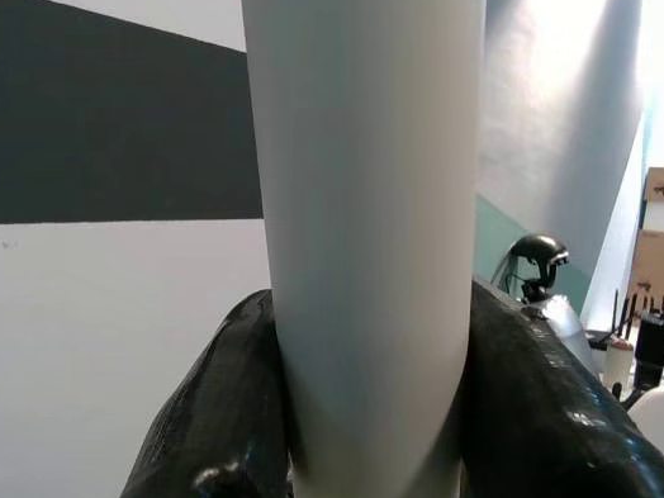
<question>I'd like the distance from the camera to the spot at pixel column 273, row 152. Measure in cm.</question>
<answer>Roughly 6.5 cm.</answer>
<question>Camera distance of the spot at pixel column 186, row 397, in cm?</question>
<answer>Roughly 6.2 cm.</answer>
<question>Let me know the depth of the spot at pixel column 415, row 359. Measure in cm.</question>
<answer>Roughly 6.7 cm.</answer>
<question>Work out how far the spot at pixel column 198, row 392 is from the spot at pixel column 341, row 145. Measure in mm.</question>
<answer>Roughly 35 mm.</answer>
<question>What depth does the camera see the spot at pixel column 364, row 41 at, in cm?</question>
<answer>Roughly 5.8 cm.</answer>
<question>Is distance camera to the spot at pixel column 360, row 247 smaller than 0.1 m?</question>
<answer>Yep.</answer>
